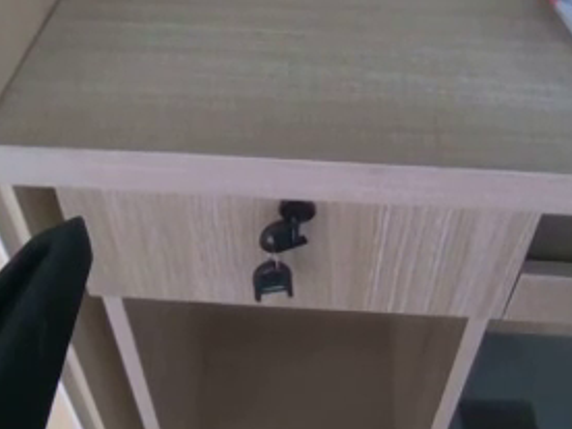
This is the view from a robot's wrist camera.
> Pick the nearer of point <144, 160> and point <544, 54>.
A: point <144, 160>
B: point <544, 54>
A
> Roughly how far is point <264, 353> from point <544, 54> in the actual scene?
A: 1002mm
B: 1666mm
C: 603mm
D: 2768mm
C
> Need depth of point <264, 353> from the camera.
A: 924mm
B: 533mm
A
> What's the depth to point <299, 413>?
A: 1495mm
B: 289mm
C: 865mm
D: 500mm
C
